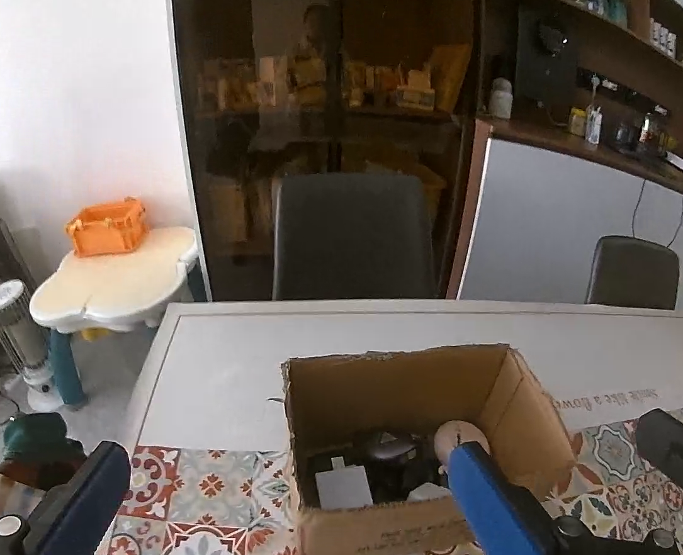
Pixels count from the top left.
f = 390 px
Looking at this photo, what's the depth of the point at (284,100)? Report lengths in metres. Answer: Close to 1.04 m.
What is the distance between the point at (284,100) and the point at (31,152), measured point to point? Report lengths in metres. Answer: I'd say 1.16 m.
Distance of the point at (340,472) from camera < 0.2 m? True or false? Answer: false
Is the point at (614,285) nearer the camera than the point at (289,172), or is it the reverse? Answer: The point at (614,285) sits closer.
